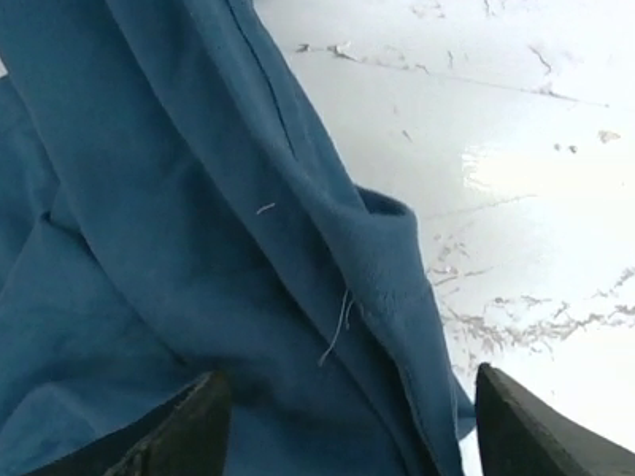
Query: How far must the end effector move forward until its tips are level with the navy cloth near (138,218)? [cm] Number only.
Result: 7.4
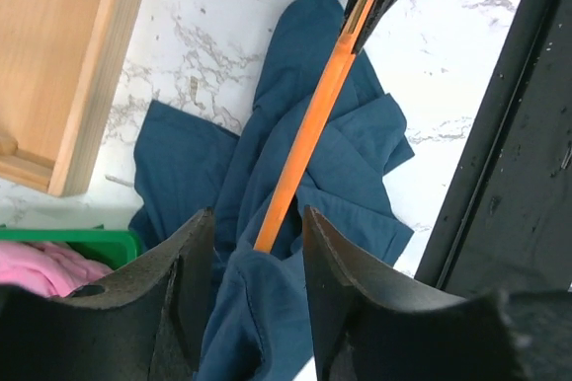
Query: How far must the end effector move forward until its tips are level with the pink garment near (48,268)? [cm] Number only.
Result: 9.2
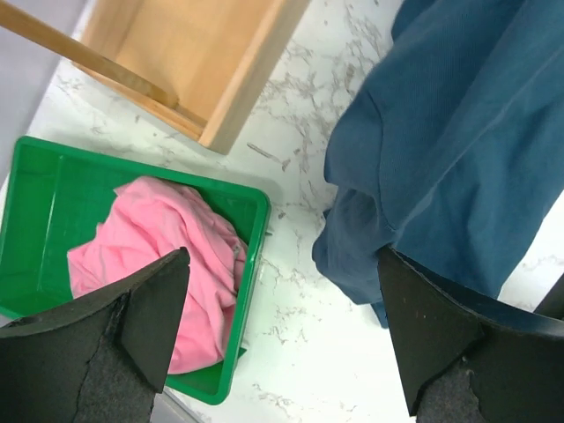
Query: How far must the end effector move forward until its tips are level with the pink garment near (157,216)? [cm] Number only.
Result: 18.0
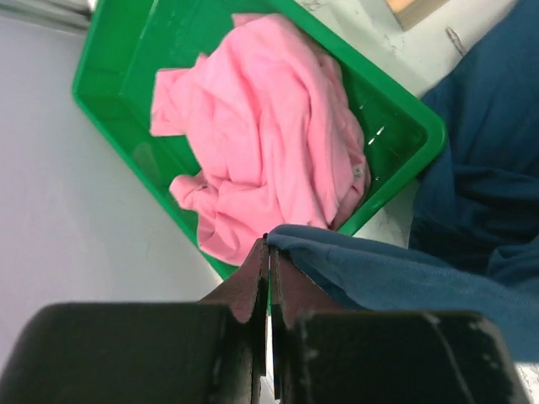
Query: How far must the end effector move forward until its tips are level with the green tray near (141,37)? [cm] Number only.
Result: 34.9
